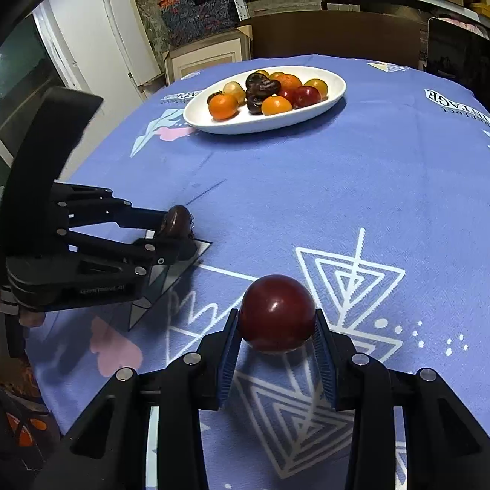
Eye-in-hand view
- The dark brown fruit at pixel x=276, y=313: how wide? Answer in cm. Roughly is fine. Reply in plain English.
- The width of the dark brown fruit at pixel x=276, y=313 is 3 centimetres.
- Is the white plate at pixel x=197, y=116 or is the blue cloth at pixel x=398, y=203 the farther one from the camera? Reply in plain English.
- Of the white plate at pixel x=197, y=116 and the blue cloth at pixel x=398, y=203, the one with the larger depth is the white plate.
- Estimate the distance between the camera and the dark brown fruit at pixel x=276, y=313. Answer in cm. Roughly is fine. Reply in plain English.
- Relative to the camera, the dark brown fruit at pixel x=276, y=313 sits at a depth of 10 centimetres.
